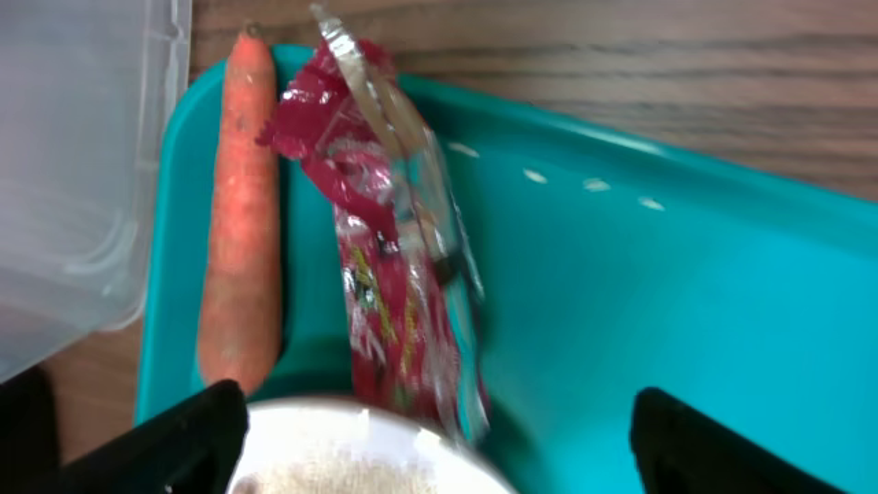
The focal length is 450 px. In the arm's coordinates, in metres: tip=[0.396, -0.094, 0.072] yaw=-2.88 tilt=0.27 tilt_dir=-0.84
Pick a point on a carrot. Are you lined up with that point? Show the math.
Carrot: at (239, 324)
Spot straight below the gripper: (452, 338)
Gap right in the picture ≈ -0.075 m
Gap up in the picture ≈ -0.006 m (measured in the arm's xy plane; from this camera angle, the point appears above the landing spot)
Picture right, in the arm's axes = (cos(yaw), sin(yaw)) = (cos(-2.88), sin(-2.88)) = (-0.966, -0.259)
Picture up, in the arm's axes = (-sin(yaw), cos(yaw)) = (0.259, -0.966)
Move = gap right · picture right + gap up · picture up = -0.075 · (-0.966, -0.259) + (-0.006) · (0.259, -0.966) = (0.071, 0.025) m
Goal = tip + move = (0.396, -0.094) + (0.071, 0.025) = (0.467, -0.069) m
Length of the move = √(0.071² + 0.025²) = 0.075 m
Lined up (within 0.02 m)? 0.075 ≥ 0.02, so no
